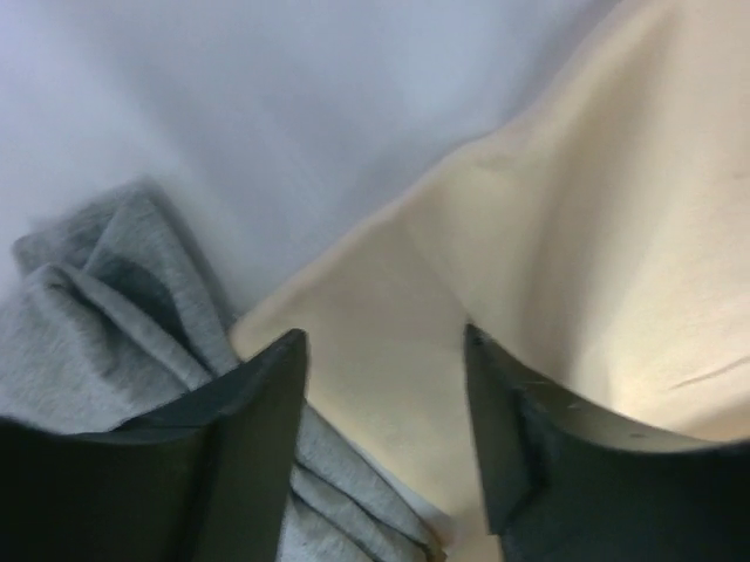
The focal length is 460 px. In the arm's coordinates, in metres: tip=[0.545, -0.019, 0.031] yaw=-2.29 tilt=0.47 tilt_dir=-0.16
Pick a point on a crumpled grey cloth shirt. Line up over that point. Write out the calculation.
Crumpled grey cloth shirt: pixel (106, 316)
Spot straight below the gripper: (387, 332)
Gap right in the picture ≈ -0.082 m
Gap up in the picture ≈ 0.013 m
Picture right, in the arm's axes = (cos(yaw), sin(yaw)) = (cos(-2.29), sin(-2.29)) = (-0.659, -0.752)
Picture up, in the arm's axes = (-sin(yaw), cos(yaw)) = (0.752, -0.659)
Move = gap right * picture right + gap up * picture up = -0.082 * (-0.659, -0.752) + 0.013 * (0.752, -0.659) = (0.064, 0.053) m
Goal = tip + move = (0.545, -0.019) + (0.064, 0.053) = (0.609, 0.034) m
Length of the move = sqrt(0.064^2 + 0.053^2) = 0.083 m
Already lined up (within 0.02 m)? 0.083 >= 0.02, so no
